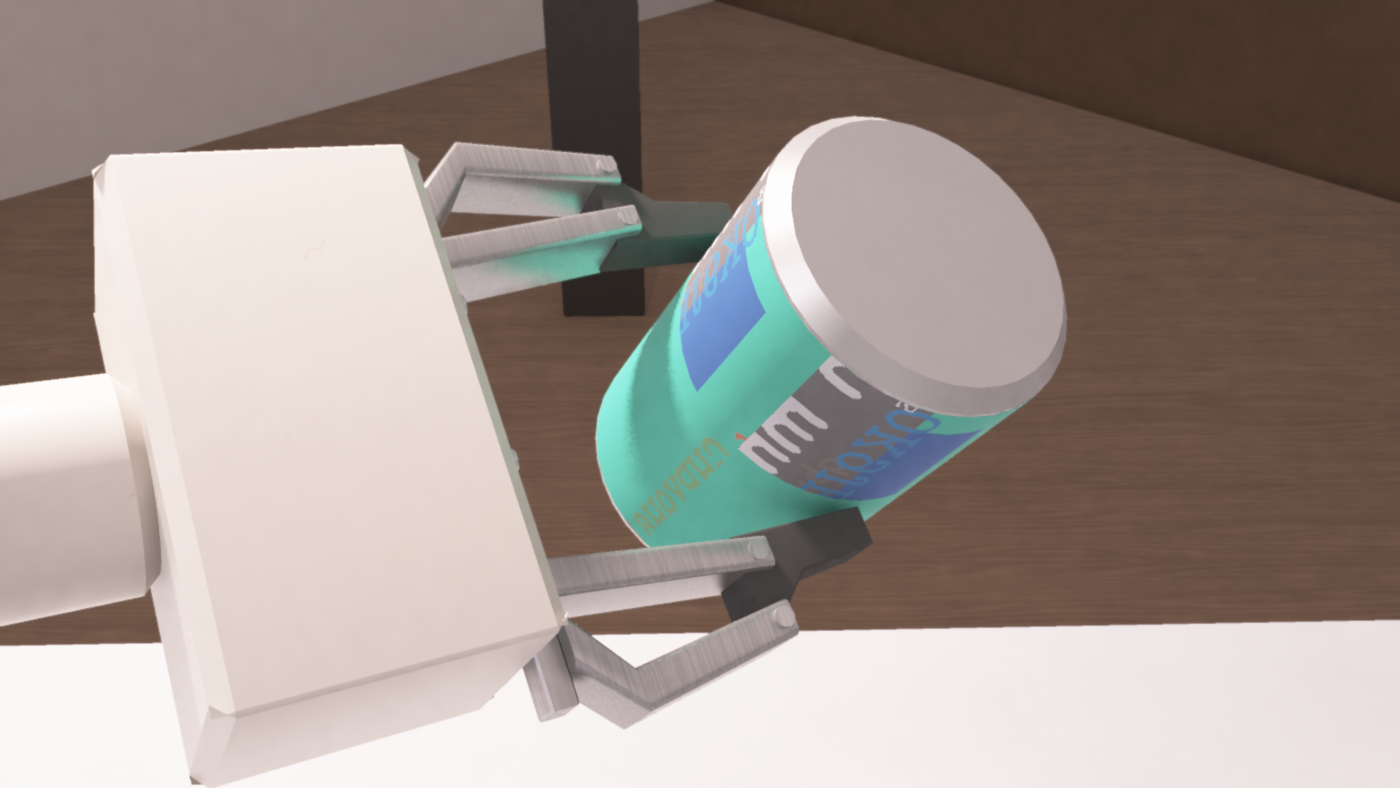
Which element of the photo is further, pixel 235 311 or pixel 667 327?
pixel 667 327

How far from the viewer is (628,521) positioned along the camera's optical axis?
1.011 feet

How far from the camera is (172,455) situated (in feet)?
0.631

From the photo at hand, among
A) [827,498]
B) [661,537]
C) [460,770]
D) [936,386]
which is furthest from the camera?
[460,770]

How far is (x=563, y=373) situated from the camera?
1.915 meters

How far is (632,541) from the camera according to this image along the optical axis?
157.9 cm

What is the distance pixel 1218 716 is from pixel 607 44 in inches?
60.54

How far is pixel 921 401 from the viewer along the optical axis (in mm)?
231

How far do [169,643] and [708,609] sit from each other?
1.284 metres

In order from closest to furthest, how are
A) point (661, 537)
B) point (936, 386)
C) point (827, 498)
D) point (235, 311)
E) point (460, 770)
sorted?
point (235, 311) < point (936, 386) < point (827, 498) < point (661, 537) < point (460, 770)

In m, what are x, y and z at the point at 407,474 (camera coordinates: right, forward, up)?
(-0.051, 0.206, -0.014)

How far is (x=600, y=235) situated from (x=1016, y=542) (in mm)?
1402

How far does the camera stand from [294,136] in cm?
272.8

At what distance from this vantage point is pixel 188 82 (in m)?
2.610

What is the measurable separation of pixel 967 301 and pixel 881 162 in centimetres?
3.6

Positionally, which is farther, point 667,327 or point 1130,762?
point 1130,762

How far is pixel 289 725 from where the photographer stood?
0.641 ft

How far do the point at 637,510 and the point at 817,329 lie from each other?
0.093 m

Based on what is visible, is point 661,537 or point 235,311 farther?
point 661,537

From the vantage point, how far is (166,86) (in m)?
2.580

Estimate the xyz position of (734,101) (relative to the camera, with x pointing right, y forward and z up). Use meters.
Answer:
(0.085, 2.930, 0.719)

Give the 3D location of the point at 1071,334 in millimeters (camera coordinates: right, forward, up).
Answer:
(631, 2024, 101)

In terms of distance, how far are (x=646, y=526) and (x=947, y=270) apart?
10.5 cm
